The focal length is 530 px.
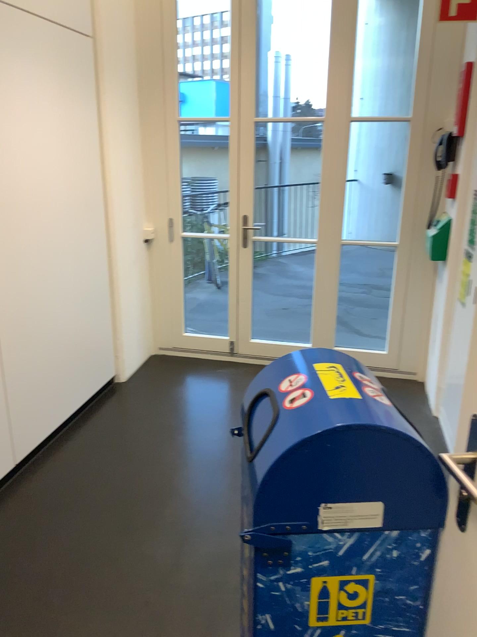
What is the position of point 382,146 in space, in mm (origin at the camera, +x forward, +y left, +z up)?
(3396, -934, 1059)

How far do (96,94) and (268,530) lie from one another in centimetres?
284

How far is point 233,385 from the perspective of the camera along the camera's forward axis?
3592 mm

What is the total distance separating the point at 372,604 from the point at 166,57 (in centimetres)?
344

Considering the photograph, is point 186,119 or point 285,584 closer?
point 285,584

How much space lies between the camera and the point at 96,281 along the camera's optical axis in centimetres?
329

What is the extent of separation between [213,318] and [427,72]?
2.27 meters

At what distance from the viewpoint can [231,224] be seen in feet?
12.2

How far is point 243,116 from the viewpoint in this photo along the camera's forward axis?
349cm

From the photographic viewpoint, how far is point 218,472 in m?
2.63

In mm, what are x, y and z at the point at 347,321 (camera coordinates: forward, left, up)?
(4535, -949, -81)

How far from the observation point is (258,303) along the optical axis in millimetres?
4598

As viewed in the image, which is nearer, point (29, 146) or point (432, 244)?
point (29, 146)

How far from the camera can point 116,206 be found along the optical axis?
3.39m

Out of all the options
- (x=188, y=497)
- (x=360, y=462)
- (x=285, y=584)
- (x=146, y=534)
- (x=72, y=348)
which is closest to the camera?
(x=360, y=462)

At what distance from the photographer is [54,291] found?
9.22 feet

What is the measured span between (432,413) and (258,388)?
2.34 metres

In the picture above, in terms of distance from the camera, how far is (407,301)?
3.59 meters

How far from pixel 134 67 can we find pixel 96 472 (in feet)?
8.07

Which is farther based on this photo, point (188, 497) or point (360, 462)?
point (188, 497)

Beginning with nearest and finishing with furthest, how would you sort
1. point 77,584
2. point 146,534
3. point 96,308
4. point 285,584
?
point 285,584 → point 77,584 → point 146,534 → point 96,308

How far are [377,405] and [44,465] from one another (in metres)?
2.14

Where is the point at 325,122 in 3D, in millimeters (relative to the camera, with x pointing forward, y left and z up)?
(3398, -567, 1219)
